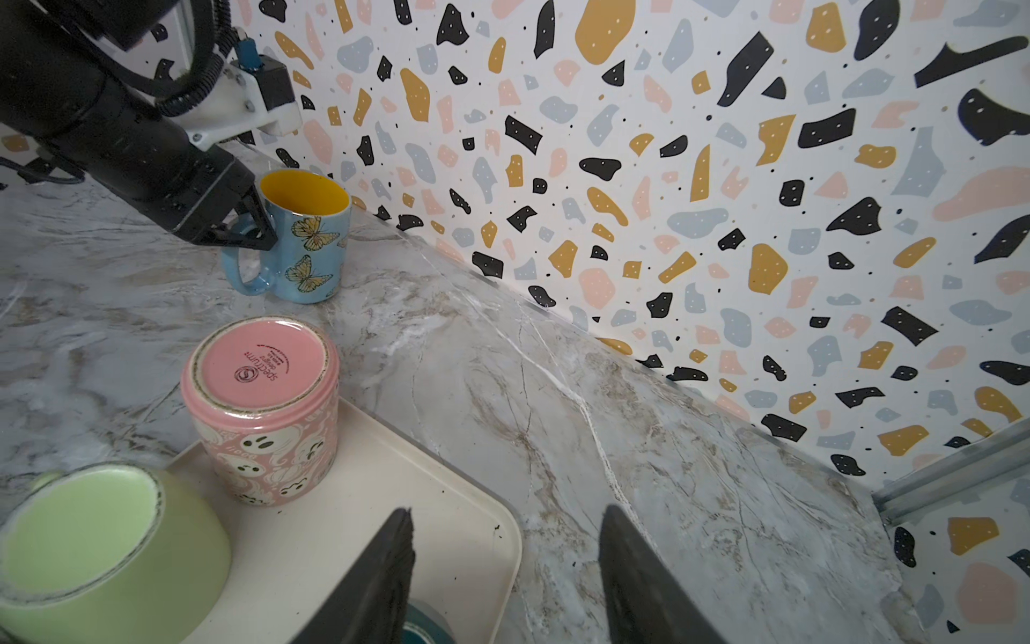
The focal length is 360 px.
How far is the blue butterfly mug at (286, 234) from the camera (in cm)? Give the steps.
Actual size ≈ 13.0 cm
Edge pixels: (277, 295), (296, 169)
Size in pixels = √((296 - 277)² + (295 - 169)²) = 127 px
Distance = focal length · actual size / size in pixels = 360 · 13.0 / 127 = 36.9 cm
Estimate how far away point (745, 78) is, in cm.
36.5
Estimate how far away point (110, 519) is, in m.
0.171
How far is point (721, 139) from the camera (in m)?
0.397
